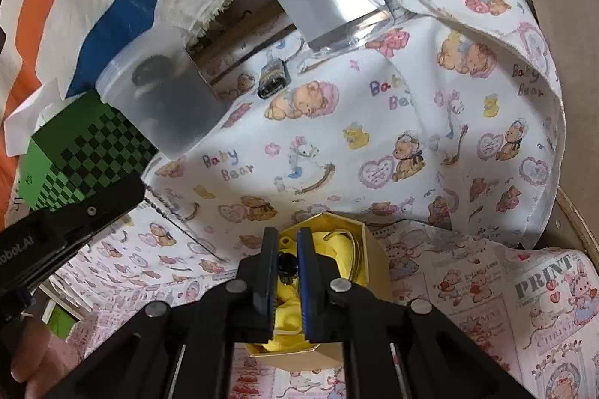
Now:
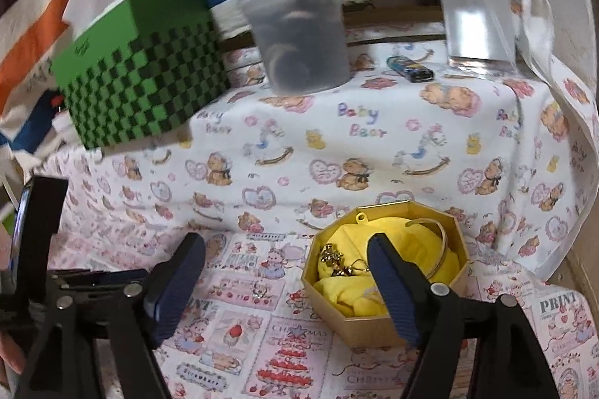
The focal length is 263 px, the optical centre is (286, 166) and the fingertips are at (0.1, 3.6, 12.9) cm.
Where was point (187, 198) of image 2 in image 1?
[156, 261]
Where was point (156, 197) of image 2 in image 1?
[139, 266]
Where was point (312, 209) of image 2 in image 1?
[246, 244]
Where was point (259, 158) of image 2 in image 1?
[181, 218]
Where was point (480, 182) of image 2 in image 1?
[393, 167]
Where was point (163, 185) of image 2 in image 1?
[137, 256]
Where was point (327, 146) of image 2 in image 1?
[216, 195]
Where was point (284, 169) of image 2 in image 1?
[203, 220]
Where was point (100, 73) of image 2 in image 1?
[48, 193]
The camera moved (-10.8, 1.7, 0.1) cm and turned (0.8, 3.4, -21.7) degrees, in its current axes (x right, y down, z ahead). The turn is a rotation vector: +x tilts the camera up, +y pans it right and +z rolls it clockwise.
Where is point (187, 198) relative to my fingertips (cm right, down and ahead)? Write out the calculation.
Match in image 1: (156, 261)
Lens distortion: too large to triangulate
Estimated depth: about 28.7 cm
Right of the camera: about -11.6 cm
Down from the camera: about 3.6 cm
From the fingertips = (right, down, depth) - fingertips = (-11.6, 3.6, 28.7) - (0.1, 3.6, 12.9) = (-11.7, 0.0, 15.8) cm
Between the fingers? no
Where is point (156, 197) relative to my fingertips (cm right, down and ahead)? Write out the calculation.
Match in image 1: (139, 266)
Lens distortion: too large to triangulate
Estimated depth: about 30.6 cm
Right of the camera: about -16.7 cm
Down from the camera: about 3.9 cm
From the fingertips = (right, down, depth) - fingertips = (-16.7, 3.9, 30.6) - (0.1, 3.6, 12.9) = (-16.8, 0.3, 17.7) cm
Between the fingers? no
